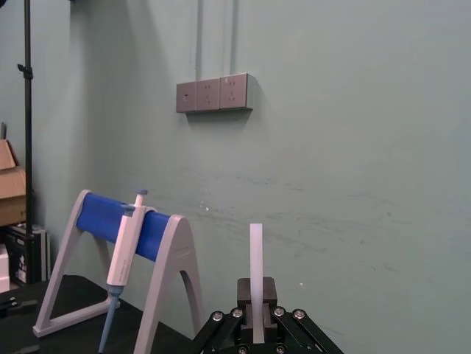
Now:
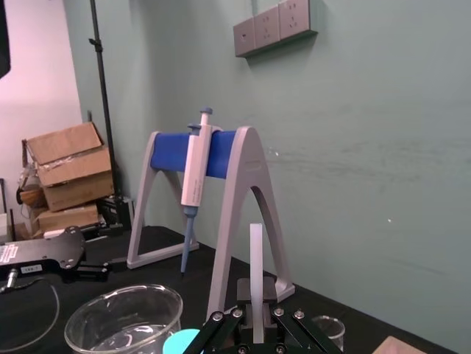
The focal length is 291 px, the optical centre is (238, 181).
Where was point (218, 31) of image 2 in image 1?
[162, 82]
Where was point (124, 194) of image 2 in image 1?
[38, 223]
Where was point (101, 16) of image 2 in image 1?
[34, 30]
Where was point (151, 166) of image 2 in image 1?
[77, 226]
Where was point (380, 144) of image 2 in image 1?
[297, 217]
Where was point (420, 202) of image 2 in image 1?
[326, 271]
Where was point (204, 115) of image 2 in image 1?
[139, 196]
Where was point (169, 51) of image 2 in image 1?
[108, 87]
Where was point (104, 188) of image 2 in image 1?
[13, 214]
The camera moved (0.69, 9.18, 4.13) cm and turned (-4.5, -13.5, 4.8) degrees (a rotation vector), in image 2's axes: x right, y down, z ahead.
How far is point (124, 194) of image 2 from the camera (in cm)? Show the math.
Match in image 1: (38, 223)
Lens distortion: small
Corrected for the turn = (38, 223) rotated by (4.5, 13.5, -4.8) degrees = (130, 208)
Parallax in y = 208 - 194 = 14 px
Pixels from centre = 208 - 181 = 27 px
Depth = (focal length * move down - pixels from centre * move ahead) / parallax = (291 * 9.18 - 27 * 4.13) / 14 = (2671.38 - 111.51) / 14 = 2559.87 / 14 = 182.8 cm
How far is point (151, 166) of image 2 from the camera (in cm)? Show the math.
Match in image 1: (77, 226)
Lens distortion: small
Corrected for the turn = (77, 226) rotated by (4.5, 13.5, -4.8) degrees = (161, 209)
Parallax in y = 209 - 166 = 43 px
Pixels from centre = 209 - 181 = 28 px
Depth = (focal length * move down - pixels from centre * move ahead) / parallax = (291 * 9.18 - 28 * 4.13) / 43 = (2671.38 - 115.64) / 43 = 2555.74 / 43 = 59.4 cm
